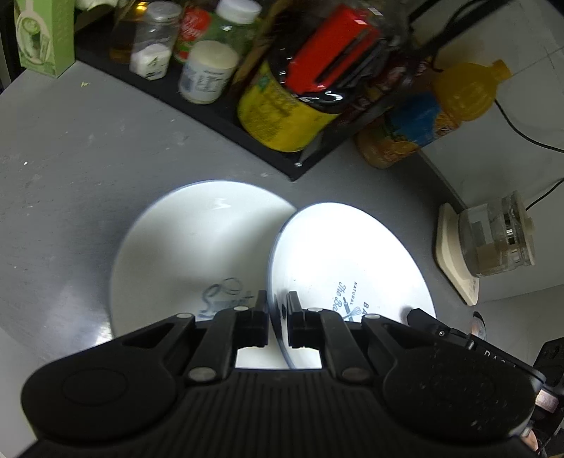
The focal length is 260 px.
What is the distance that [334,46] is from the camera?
0.528 feet

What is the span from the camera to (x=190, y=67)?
0.221 m

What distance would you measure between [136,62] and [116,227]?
0.602 feet

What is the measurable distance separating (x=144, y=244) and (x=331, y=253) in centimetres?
14.5

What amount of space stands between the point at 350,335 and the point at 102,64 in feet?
1.166

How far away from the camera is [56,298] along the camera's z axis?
0.517ft

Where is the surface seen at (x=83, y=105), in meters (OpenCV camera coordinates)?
(-0.214, -0.141, 0.204)

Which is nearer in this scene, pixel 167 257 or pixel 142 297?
pixel 142 297

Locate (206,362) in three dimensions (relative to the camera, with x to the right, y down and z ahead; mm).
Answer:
(-20, 35, 64)

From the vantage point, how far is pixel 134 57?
0.688ft

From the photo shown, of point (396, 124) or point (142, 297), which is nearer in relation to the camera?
point (142, 297)

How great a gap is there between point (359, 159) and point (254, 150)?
0.193 m

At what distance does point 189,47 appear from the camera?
0.231 m

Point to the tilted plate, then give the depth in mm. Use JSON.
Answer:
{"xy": [349, 260], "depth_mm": 196}

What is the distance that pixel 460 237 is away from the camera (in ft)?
1.350

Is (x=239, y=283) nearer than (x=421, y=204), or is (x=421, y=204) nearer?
(x=239, y=283)

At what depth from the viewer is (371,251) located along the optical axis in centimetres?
20.3

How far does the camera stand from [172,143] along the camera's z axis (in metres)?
0.249

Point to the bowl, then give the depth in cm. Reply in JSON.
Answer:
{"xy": [197, 253], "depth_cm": 22.5}
